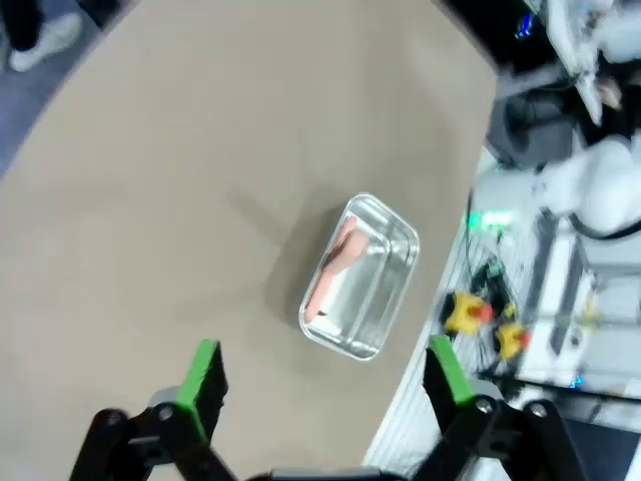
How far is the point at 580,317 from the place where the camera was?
1.146 m

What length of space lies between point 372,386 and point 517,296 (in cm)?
68.0

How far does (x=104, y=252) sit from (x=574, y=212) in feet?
2.808

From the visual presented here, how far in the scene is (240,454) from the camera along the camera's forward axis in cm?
39.7

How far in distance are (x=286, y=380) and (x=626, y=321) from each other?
1546mm

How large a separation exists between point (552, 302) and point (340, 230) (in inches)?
37.36

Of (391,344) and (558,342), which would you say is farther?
(558,342)

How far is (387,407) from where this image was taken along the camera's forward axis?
51.5cm

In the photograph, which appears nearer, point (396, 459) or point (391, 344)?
point (391, 344)

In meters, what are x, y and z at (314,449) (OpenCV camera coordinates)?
(-0.006, 0.281, 0.450)

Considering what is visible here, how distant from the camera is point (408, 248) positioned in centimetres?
48.0

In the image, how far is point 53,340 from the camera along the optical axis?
299mm

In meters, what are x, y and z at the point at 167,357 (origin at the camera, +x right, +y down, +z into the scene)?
(-0.166, 0.122, 0.363)

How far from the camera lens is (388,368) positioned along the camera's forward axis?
515 mm

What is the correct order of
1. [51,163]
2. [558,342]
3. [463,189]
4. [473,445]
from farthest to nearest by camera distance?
[558,342] > [463,189] > [51,163] > [473,445]

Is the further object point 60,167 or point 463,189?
point 463,189

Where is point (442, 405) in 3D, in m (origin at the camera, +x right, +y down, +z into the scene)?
(0.041, 0.053, 0.108)

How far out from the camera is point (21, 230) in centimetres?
28.4

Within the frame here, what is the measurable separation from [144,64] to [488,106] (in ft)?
2.081

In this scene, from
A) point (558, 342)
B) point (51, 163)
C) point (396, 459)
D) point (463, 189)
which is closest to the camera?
point (51, 163)

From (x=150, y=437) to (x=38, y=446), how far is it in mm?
373

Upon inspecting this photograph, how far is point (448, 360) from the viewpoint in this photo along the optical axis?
0.375 ft

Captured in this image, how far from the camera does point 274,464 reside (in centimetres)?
42.0
